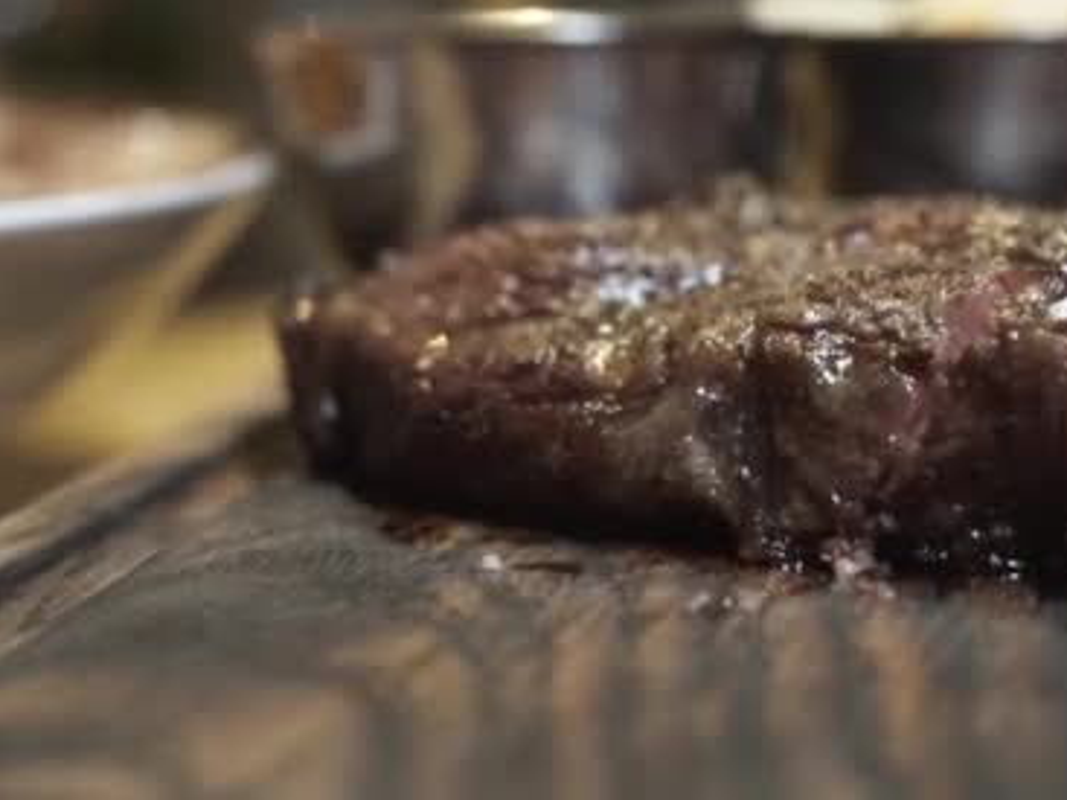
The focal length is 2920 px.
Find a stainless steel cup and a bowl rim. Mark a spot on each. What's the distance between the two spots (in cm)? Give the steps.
Stainless steel cup: at (516, 114), depth ~ 35.8 cm
Bowl rim: at (524, 27), depth ~ 35.6 cm
Difference in the image plane ~ 1.1 cm
Depth difference = 35.8 - 35.6 = 0.2 cm
Total distance = sqrt(difference in the image plane**2 + depth difference**2) = sqrt(1.1**2 + 0.2**2) = 1.1 cm
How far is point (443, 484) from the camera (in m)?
0.285
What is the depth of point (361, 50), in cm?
35.9
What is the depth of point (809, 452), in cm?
26.8
